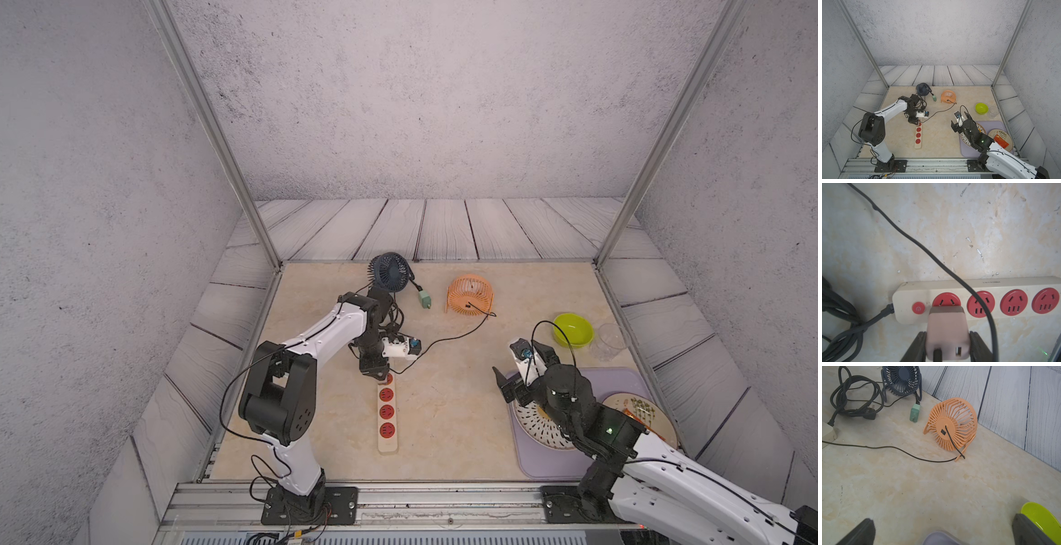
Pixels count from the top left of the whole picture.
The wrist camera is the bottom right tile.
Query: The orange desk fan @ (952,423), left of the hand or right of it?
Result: Right
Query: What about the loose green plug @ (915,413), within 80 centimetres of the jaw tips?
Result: Yes
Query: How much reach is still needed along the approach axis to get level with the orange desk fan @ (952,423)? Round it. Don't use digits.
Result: Twenty-six centimetres
